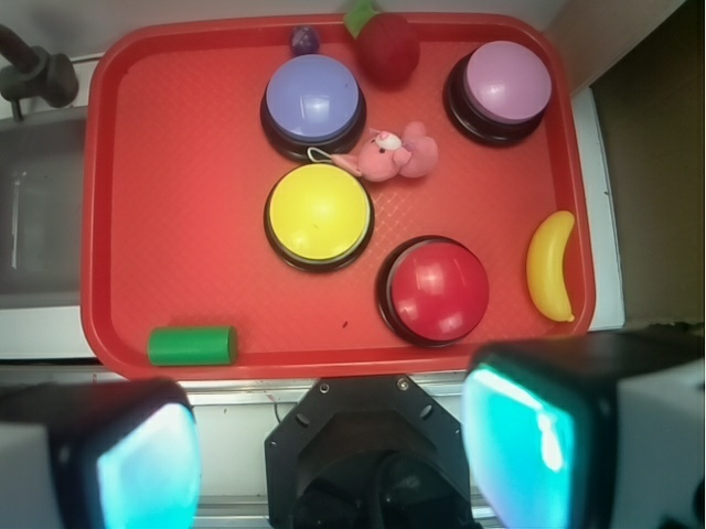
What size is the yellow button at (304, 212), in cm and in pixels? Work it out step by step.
Physical span ~ 7.3 cm
Endpoints: (268, 212), (370, 212)
Apparent span = 370 - 268 = 102 px
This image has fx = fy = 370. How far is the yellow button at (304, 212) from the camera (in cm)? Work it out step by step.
Depth = focal length * physical span / apparent span = 370 * 7.3 / 102 = 26.5 cm
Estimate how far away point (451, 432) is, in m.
0.265
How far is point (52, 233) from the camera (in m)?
0.289
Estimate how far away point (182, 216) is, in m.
0.293
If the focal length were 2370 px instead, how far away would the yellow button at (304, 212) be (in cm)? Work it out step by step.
Depth = focal length * physical span / apparent span = 2370 * 7.3 / 102 = 169.6 cm
